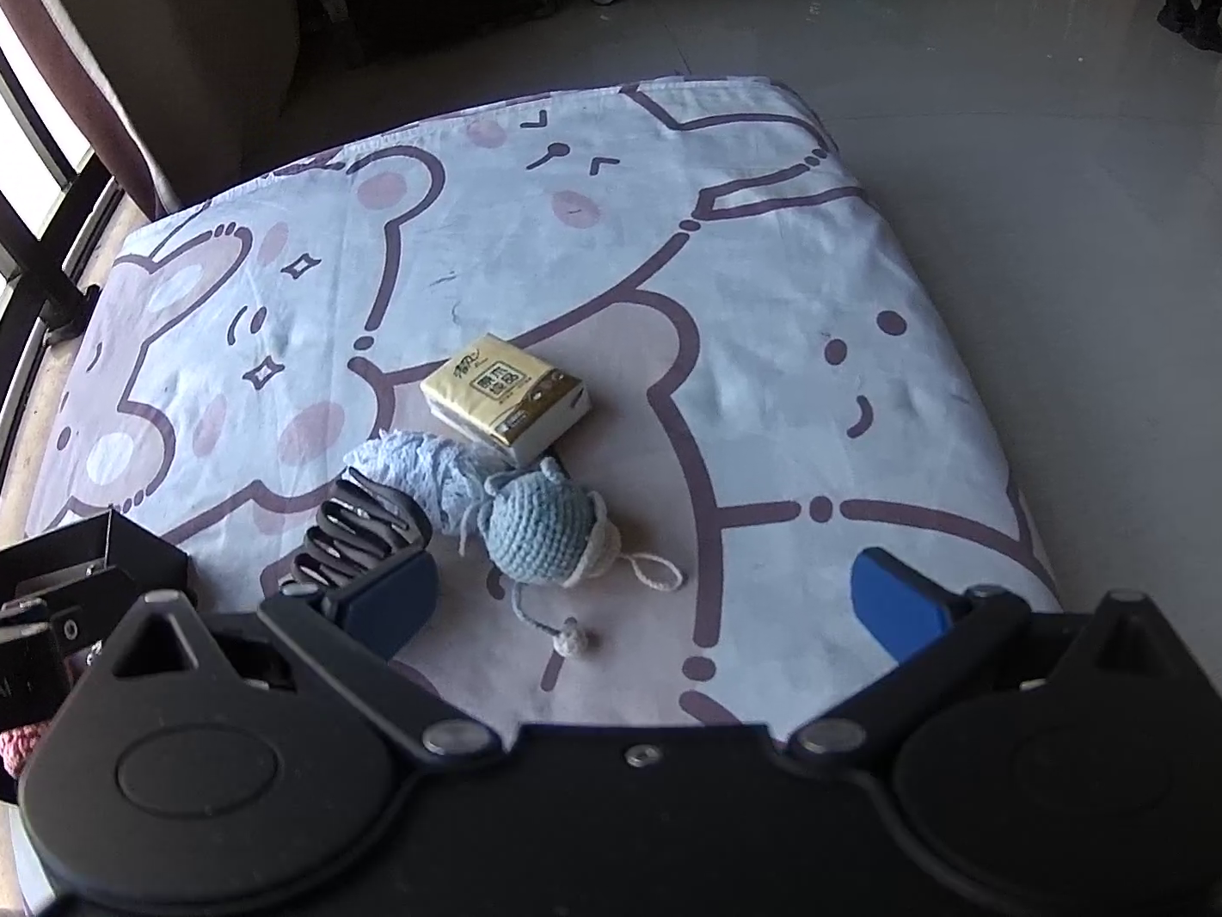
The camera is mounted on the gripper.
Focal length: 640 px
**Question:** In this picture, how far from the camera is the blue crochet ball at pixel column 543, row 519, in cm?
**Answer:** 25.6

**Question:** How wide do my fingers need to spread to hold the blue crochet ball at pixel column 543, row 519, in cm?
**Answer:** 4.4

